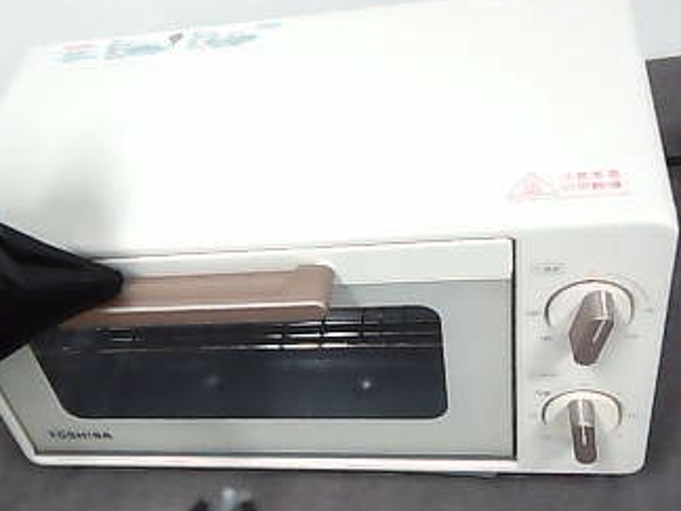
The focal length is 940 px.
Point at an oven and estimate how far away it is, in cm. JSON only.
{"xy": [383, 131], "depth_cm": 47.0}
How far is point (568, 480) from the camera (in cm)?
54.6
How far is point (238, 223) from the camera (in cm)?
44.4
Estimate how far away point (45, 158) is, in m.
0.52
